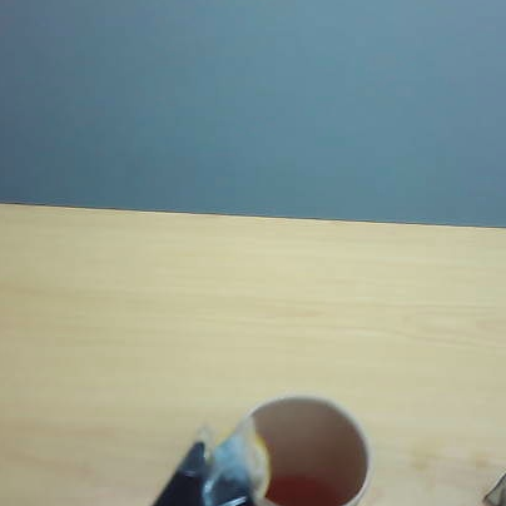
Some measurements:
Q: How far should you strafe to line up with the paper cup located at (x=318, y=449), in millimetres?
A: My estimate is 39 mm to the right.
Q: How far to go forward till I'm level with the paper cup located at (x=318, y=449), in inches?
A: Approximately 7 in.
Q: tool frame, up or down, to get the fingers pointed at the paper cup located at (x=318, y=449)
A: It's down.
